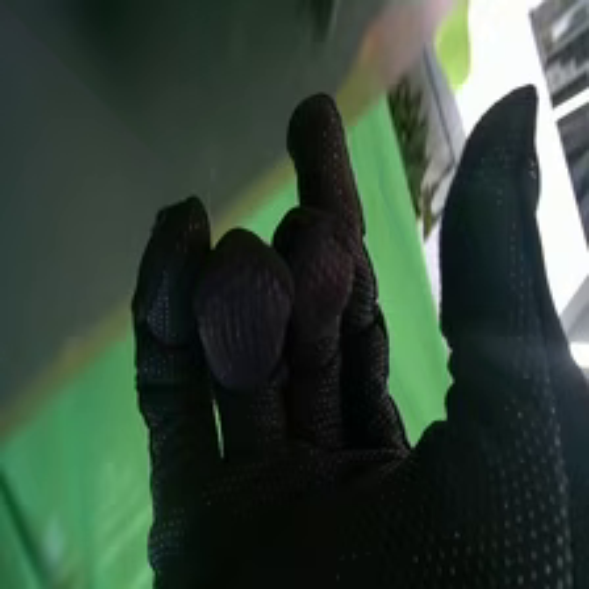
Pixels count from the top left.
### The surface at (x=414, y=332) vs the surface at (x=51, y=495): is the first one farther from the camera?
yes

### Is the camera closer to the surface at (x=422, y=138) than to the surface at (x=122, y=511)?
no

### Compute the depth of the surface at (x=382, y=145) in camera coordinates. Give it in m. Number only.
1.35

### Find the distance between the surface at (x=548, y=135) and the camera. Give it in m. Number only.
2.87

### Need depth of the surface at (x=395, y=322) from the camera. Give it in m. Number only.
1.35

### How much distance lies between the surface at (x=395, y=322) and the surface at (x=422, y=138), point to point in m? Number only.
1.69

